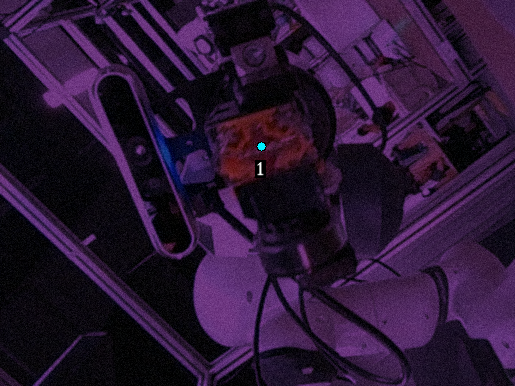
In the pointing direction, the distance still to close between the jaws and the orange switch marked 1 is 2.7 inches.
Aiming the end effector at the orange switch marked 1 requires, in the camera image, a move up.
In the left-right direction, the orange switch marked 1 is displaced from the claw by 0.6 inches left.
